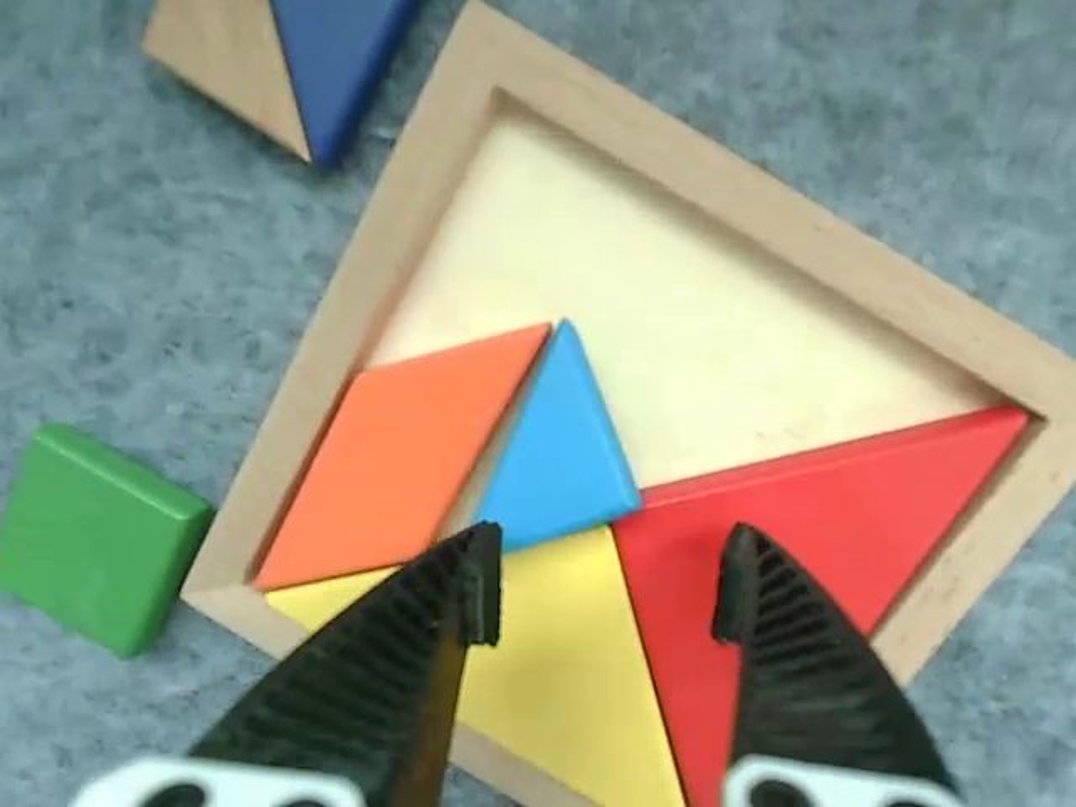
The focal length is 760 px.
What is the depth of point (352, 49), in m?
0.121
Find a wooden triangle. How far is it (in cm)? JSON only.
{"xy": [227, 52], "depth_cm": 12.3}
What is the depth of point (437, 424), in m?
0.131
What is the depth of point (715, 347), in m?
0.129
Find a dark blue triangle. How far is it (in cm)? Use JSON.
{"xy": [347, 59], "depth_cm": 12.1}
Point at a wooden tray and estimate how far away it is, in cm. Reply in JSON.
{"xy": [404, 217], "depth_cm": 12.5}
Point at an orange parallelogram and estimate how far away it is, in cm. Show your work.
Position in the image: (404, 444)
Edge pixels: (334, 415), (460, 489)
Apparent size = sqrt((460 - 334)**2 + (489 - 415)**2) = 146 px
True size ~ 2.6 cm
Distance = focal length * true size / apparent size = 760 * 2.6 / 146 = 13.5 cm
